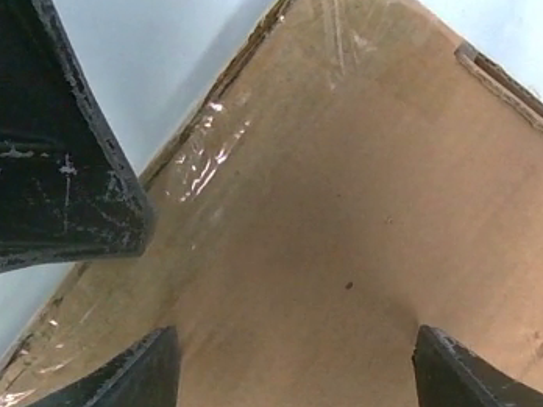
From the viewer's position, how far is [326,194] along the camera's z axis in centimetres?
16.1

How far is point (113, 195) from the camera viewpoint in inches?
4.78

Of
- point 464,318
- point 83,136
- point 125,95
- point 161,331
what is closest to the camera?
point 83,136

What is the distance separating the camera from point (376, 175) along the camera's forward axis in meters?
0.161

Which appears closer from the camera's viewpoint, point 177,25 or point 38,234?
point 38,234

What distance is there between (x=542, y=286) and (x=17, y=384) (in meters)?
0.144

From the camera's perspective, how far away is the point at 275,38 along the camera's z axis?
16.3 cm

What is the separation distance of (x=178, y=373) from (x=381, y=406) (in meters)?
0.056

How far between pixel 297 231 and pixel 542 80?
0.094m

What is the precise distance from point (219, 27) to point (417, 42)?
0.059 metres

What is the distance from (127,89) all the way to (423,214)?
0.093m

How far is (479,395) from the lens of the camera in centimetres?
9.4

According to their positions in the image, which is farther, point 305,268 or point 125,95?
point 125,95

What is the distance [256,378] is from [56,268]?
0.067m

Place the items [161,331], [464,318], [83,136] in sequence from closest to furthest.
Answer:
[83,136]
[161,331]
[464,318]

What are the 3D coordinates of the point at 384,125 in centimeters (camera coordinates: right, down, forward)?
(3.0, -2.0, 16.2)

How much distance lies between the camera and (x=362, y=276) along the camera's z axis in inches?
6.32

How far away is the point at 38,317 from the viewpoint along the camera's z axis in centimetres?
16.5

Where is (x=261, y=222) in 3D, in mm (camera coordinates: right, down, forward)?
(-3, 5, 161)

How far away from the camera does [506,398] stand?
0.302ft

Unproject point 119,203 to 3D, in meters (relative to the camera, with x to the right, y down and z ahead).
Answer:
(-0.030, 0.000, 0.123)

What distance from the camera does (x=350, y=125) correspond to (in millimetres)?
162

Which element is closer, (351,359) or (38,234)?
(38,234)
